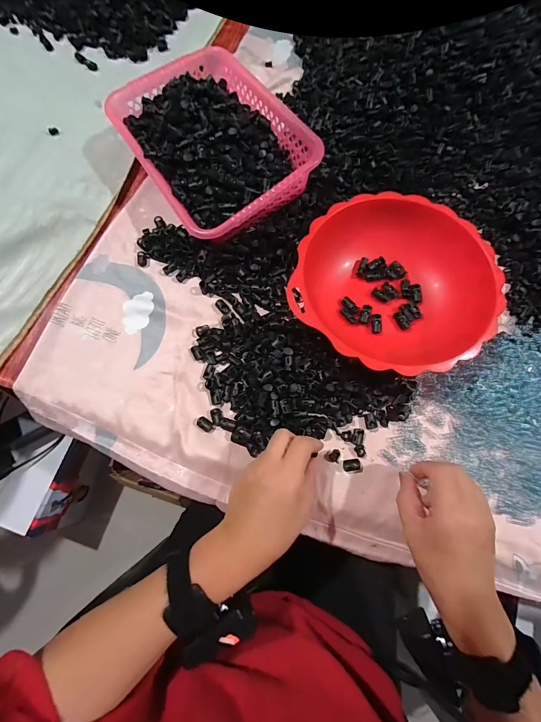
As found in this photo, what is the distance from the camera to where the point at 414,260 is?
0.439 m

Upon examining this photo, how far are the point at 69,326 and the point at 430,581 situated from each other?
1.707 feet

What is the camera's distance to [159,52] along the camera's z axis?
60.2 centimetres

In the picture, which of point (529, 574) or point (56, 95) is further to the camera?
point (56, 95)

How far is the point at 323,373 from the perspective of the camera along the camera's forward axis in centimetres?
37.8

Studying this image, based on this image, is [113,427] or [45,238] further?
[45,238]

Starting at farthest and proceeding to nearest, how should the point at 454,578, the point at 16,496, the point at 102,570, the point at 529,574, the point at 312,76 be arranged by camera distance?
1. the point at 102,570
2. the point at 16,496
3. the point at 312,76
4. the point at 529,574
5. the point at 454,578

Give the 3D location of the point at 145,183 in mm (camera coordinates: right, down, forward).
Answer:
(-205, -290, 503)

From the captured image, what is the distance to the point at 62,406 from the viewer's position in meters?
0.403

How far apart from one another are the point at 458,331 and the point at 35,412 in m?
0.564

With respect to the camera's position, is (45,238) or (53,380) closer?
(53,380)

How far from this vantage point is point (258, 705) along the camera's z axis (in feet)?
0.880

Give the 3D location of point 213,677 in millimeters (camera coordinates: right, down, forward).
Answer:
(-52, 290, 282)

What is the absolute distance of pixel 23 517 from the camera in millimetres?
642

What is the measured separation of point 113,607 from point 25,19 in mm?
1020

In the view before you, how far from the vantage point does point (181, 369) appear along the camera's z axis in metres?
0.418

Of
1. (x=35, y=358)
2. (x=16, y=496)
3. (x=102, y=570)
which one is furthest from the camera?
(x=102, y=570)

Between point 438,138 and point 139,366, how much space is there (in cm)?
57.6

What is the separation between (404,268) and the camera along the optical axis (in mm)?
448

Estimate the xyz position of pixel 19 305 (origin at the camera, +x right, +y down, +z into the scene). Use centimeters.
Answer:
(-35.6, -7.9, 43.7)

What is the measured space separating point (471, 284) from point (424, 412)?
0.175 metres

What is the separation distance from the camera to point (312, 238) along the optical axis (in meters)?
0.392

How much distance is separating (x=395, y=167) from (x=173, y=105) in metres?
0.339
